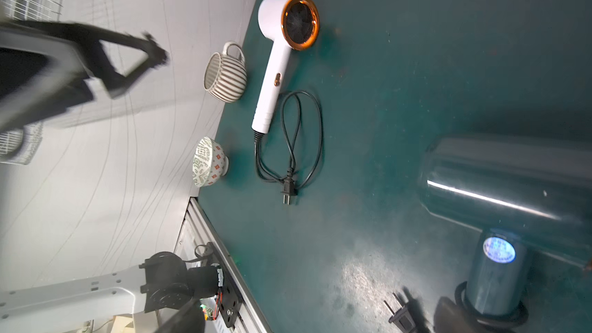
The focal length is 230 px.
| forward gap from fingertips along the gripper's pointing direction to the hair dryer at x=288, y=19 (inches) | 16.3 |
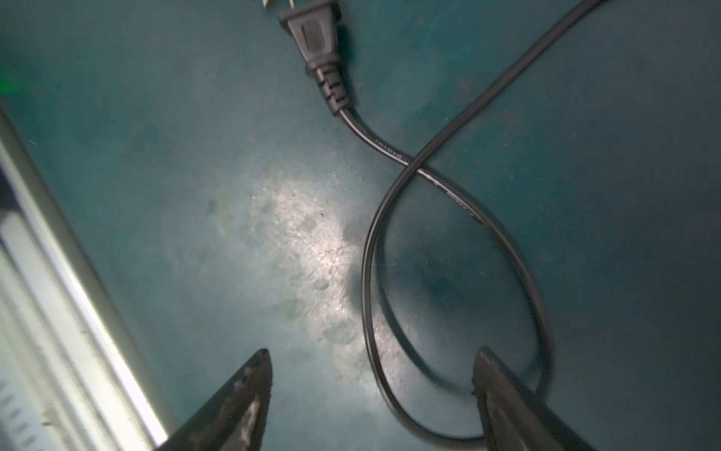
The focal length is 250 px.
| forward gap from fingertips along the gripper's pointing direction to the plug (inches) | 3.3 |
